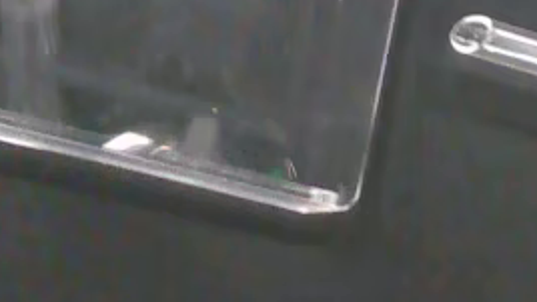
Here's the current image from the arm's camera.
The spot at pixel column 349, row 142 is 0.0cm above the table.
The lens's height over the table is 31.0cm.
